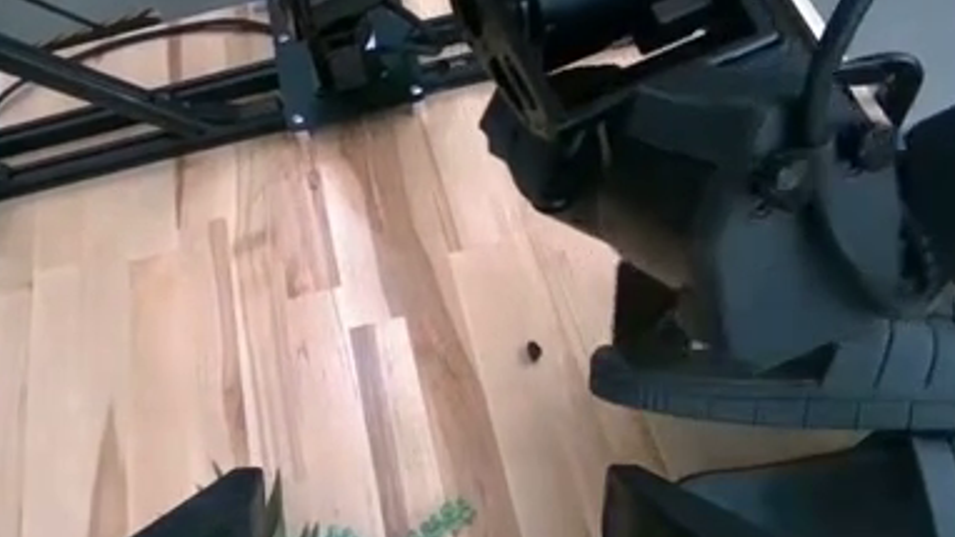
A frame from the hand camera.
Is the black slide left or right of the robot hand? -> right
How far forward of the tool tip is the black slide, along the tool axis (mm)? Leave out the unit. -> 295
